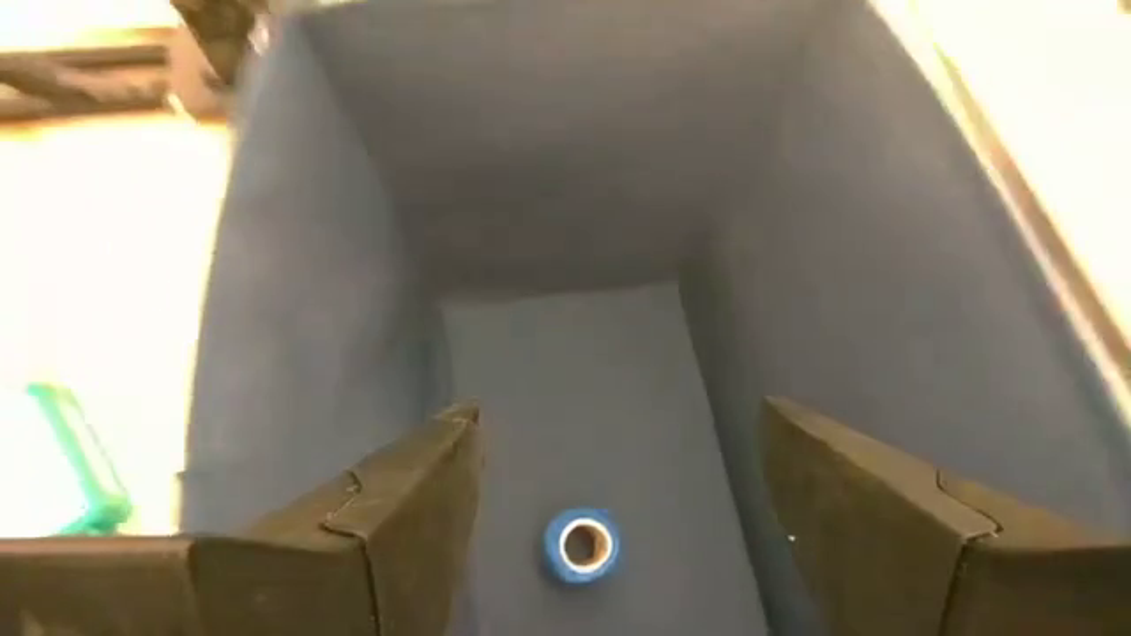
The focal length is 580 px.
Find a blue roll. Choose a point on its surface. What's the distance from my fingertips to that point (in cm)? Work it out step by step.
Where the fingertips would meet: pixel (621, 421), depth ≈ 10.9 cm
Blue roll: pixel (584, 523), depth ≈ 36.0 cm
Ahead = object depth - fingertip depth = 36.0 - 10.9 = 25.1 cm
Right of the fingertips ≈ 0.1 cm
Down from the fingertips ≈ 10.7 cm
Total distance = sqrt(ahead^2 + right^2 + down^2) = sqrt(25.1^2 + 0.1^2 + 10.7^2) = 27.3 cm
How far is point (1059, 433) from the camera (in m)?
0.207
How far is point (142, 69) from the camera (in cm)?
53.1
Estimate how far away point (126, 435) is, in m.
0.417
